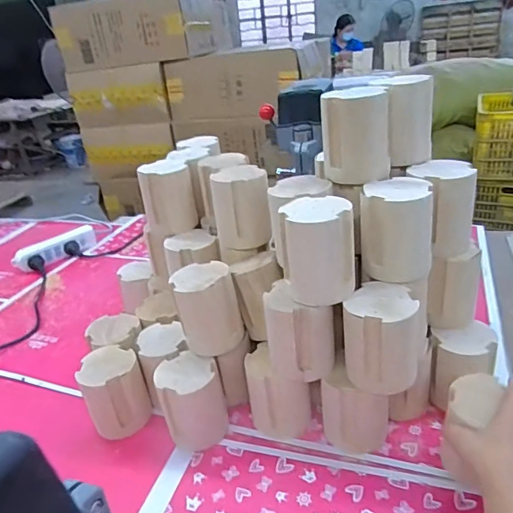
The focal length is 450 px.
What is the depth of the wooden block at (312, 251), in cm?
49.6
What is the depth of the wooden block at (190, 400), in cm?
58.8
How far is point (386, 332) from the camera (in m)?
0.47
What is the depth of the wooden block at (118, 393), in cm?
61.3
